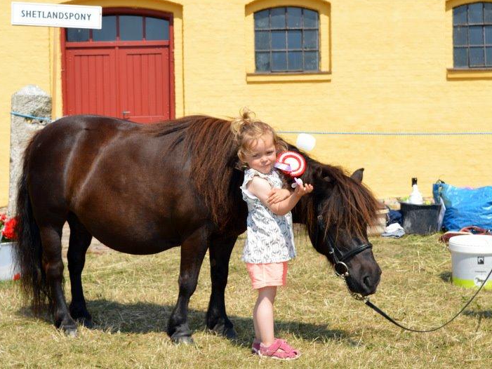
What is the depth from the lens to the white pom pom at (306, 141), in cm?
414.5
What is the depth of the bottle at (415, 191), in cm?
923.4
